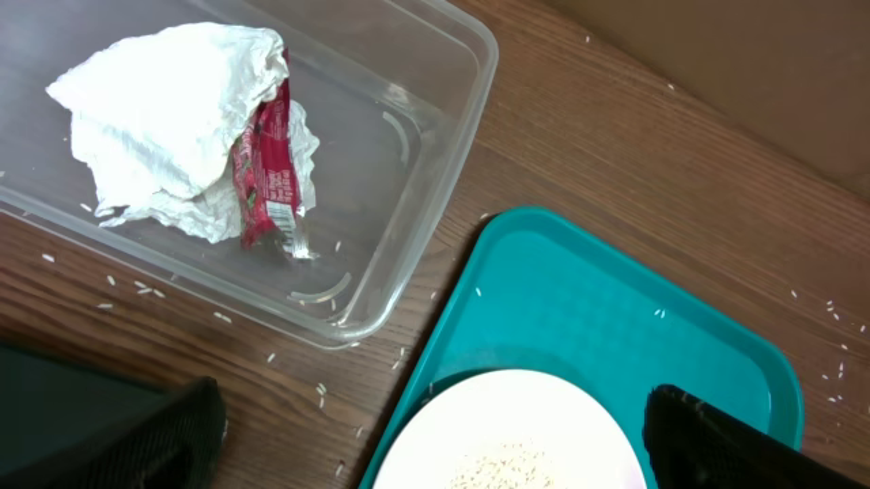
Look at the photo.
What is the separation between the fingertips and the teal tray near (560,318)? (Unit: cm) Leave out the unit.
25.0
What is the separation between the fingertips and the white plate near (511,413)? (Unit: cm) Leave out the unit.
21.3
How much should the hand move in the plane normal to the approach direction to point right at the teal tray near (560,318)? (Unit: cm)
9.2 right and 12.0 down
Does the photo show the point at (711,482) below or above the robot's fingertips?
below
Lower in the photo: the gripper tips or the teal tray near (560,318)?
the gripper tips
